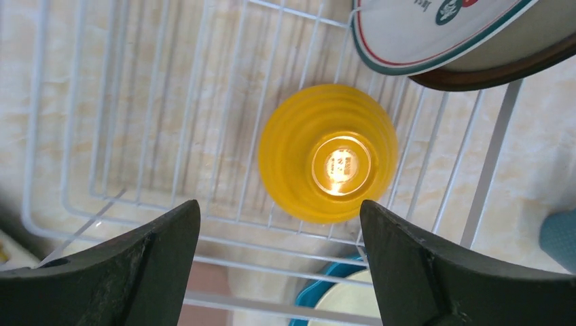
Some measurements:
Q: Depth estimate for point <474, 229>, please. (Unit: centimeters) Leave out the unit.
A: 19.4
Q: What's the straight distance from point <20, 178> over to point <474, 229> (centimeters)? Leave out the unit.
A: 38.1
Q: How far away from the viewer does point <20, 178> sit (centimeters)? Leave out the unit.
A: 26.9
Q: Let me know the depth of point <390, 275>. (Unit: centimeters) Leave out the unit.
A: 10.7
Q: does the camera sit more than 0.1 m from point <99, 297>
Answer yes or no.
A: No.
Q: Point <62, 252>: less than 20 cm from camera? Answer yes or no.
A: No.
